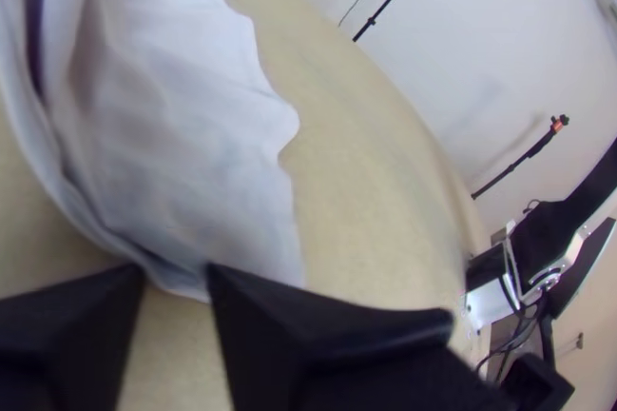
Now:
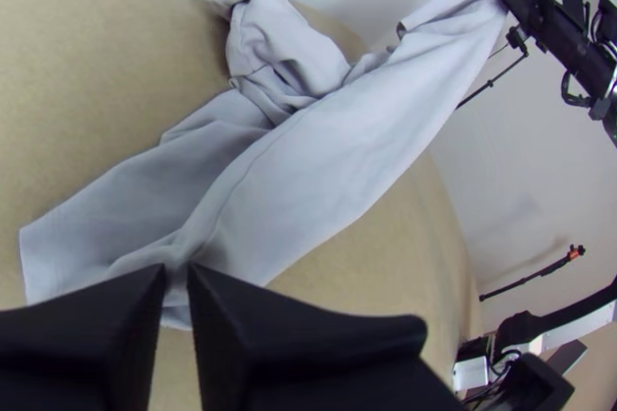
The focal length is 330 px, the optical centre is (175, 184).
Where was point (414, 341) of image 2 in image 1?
on the gripper
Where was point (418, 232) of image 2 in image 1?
[352, 127]
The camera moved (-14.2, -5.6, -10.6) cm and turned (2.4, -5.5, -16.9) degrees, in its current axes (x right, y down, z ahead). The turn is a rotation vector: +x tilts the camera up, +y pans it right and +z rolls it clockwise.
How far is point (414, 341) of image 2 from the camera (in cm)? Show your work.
In image 1: it moves with the camera, so can't triangulate
Depth ≈ 3.7 cm
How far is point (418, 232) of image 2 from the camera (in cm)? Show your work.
In image 1: (352, 127)
Lens distortion: too large to triangulate
Depth ≈ 36.7 cm
